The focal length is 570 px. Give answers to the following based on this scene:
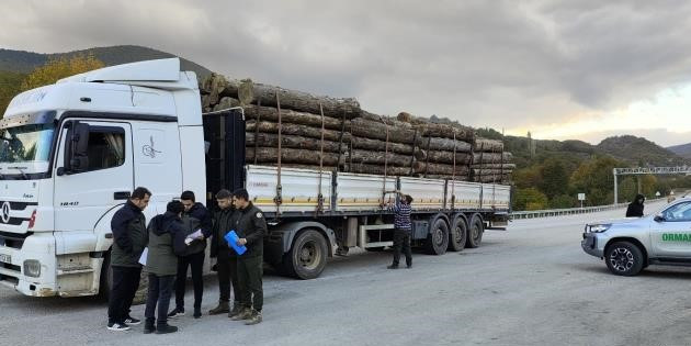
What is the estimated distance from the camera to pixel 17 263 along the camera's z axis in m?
7.24

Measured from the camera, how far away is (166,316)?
638 cm

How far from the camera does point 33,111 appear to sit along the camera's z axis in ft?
24.7

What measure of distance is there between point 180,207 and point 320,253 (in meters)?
4.23

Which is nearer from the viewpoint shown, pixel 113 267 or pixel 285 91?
pixel 113 267

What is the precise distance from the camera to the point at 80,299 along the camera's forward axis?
325 inches

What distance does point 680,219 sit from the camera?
1038cm

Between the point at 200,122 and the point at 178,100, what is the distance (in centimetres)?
46

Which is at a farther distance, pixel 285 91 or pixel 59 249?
pixel 285 91

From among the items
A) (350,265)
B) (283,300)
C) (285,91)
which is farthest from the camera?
(350,265)

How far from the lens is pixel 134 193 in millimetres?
6500

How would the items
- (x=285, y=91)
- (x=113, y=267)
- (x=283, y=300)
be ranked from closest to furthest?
1. (x=113, y=267)
2. (x=283, y=300)
3. (x=285, y=91)

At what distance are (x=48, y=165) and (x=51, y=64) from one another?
4258cm

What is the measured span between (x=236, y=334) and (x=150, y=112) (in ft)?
11.8

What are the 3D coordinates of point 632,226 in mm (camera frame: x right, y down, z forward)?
(5419, 1015, 10773)

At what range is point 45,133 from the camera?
7.30m

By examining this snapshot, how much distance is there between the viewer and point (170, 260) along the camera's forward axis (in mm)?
6406

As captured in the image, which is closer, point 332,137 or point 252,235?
point 252,235

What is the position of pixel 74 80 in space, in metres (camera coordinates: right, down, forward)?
(-3.91, -1.33, 8.21)

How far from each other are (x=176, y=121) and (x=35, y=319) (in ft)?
10.5

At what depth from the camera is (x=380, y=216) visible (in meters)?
12.3

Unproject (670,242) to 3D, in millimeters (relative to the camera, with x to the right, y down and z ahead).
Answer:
(5895, 1252, 10336)

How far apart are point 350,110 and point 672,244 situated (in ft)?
21.2
